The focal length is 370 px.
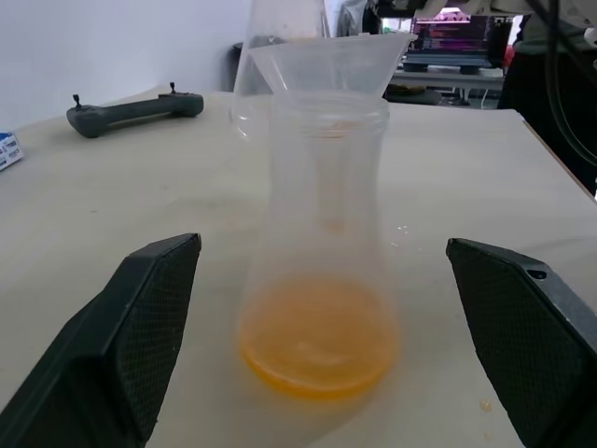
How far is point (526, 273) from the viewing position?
0.07 m

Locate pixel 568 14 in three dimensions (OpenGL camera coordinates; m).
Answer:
(0.194, 0.150, -0.259)

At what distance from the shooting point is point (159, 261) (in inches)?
3.01

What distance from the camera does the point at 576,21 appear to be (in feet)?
0.85

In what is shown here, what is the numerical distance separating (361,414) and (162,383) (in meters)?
0.12

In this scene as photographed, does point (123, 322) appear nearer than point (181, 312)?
Yes

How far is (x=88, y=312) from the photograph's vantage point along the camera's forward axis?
0.207 feet

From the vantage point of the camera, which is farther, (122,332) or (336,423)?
(336,423)

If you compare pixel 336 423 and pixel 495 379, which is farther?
pixel 336 423

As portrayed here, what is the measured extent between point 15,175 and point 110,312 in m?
0.49

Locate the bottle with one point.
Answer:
(322,253)

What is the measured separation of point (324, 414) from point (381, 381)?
0.04m

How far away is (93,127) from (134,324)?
595 mm

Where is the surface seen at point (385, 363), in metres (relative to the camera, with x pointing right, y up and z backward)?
(0.046, -0.071, -0.190)

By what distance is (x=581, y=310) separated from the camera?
0.06 m

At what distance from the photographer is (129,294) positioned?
66 mm

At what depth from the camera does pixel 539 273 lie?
0.07m

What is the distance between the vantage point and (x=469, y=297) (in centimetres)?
9.4
